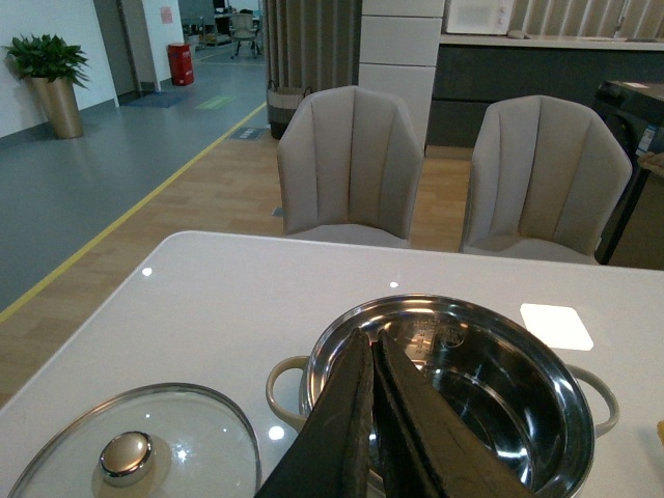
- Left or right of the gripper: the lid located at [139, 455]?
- left
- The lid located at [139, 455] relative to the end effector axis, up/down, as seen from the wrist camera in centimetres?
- 28 cm down
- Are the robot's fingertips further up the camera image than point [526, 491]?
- yes
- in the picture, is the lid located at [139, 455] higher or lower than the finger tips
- lower
